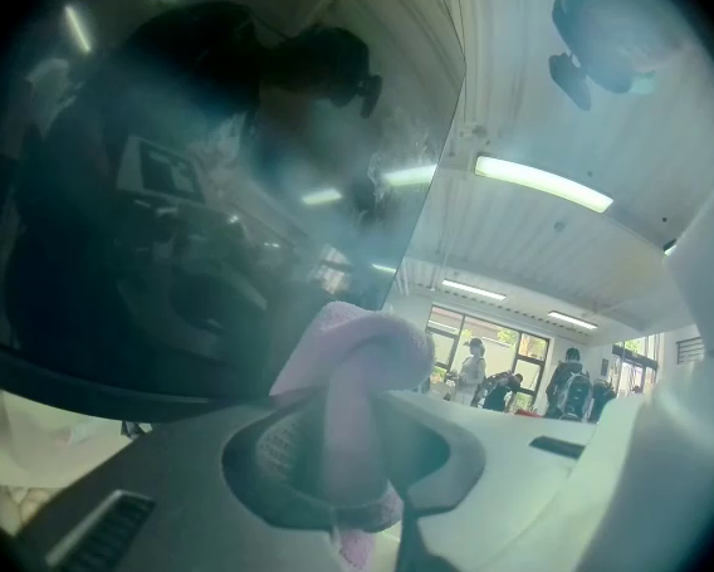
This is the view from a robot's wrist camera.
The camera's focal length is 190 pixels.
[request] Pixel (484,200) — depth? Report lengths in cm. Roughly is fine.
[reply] I'd say 198 cm.
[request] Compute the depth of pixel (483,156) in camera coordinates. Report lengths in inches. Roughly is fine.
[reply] Somewhere near 45 in.
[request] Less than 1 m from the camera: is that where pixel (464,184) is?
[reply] No
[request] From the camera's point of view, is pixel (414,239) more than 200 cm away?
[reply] Yes
